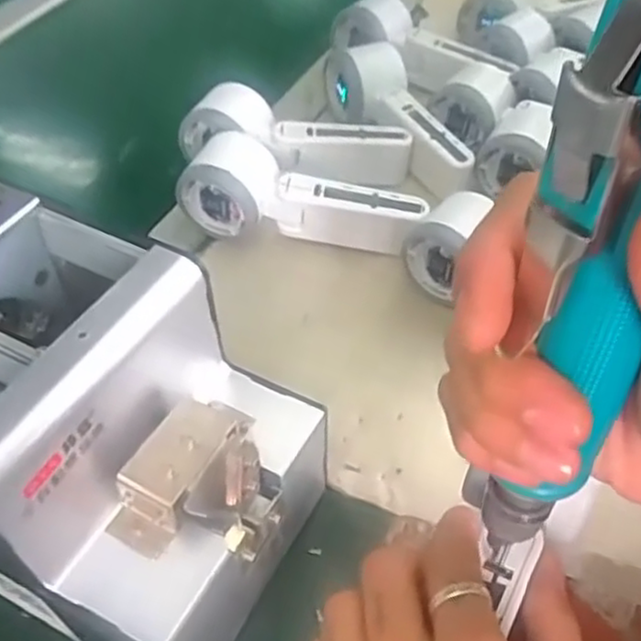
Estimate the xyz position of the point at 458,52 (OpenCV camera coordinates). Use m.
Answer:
(0.115, -0.220, 0.587)

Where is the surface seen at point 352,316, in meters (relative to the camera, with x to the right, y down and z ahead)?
(0.021, -0.002, 0.457)

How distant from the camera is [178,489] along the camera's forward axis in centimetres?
26.5

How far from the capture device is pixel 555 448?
0.596 ft

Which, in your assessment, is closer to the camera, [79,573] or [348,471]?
[79,573]

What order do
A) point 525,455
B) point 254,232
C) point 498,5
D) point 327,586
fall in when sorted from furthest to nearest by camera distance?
1. point 498,5
2. point 254,232
3. point 327,586
4. point 525,455

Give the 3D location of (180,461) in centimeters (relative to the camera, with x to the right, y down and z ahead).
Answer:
(-5.5, 5.5, 27.0)

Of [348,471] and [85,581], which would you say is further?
[348,471]

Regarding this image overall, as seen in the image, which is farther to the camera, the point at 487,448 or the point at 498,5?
the point at 498,5

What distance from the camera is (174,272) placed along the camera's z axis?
0.912ft

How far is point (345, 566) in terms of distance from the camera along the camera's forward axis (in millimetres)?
341

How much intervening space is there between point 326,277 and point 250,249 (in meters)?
0.056

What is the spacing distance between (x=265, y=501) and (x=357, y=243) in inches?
9.44

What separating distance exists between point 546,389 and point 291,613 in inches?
8.17

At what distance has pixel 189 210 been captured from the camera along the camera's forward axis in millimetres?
491

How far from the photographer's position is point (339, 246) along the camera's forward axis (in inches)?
19.33

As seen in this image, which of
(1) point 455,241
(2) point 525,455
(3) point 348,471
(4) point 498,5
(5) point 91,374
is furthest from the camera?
(4) point 498,5

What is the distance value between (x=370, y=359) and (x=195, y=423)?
172 millimetres

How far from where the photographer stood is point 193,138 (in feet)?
1.715

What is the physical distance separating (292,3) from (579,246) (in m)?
1.751

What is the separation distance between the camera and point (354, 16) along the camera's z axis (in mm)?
606

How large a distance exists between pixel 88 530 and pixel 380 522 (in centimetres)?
14.8

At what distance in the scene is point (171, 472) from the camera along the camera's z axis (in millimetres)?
268
